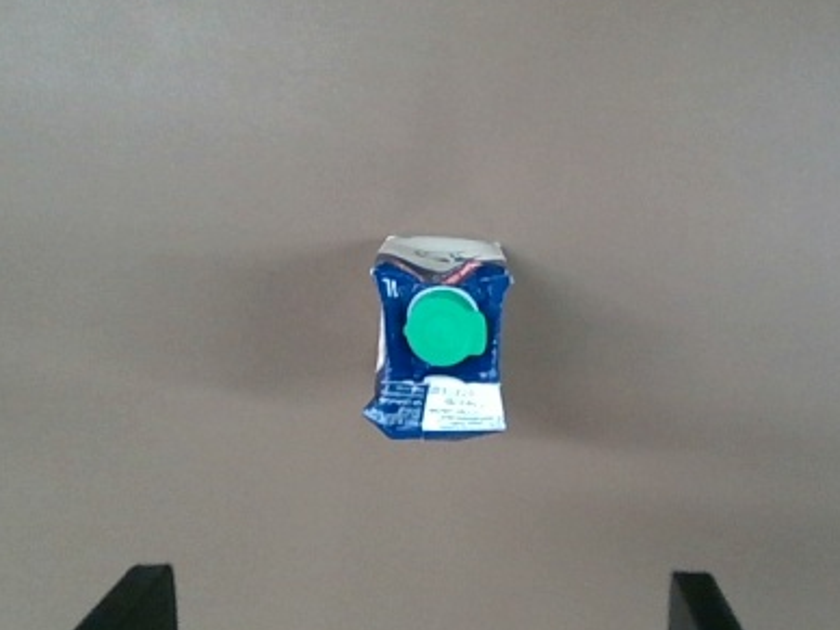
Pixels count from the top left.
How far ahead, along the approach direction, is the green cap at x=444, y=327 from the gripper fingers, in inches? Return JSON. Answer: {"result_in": 7.6}
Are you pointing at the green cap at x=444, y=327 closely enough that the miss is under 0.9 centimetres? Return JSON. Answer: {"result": false}
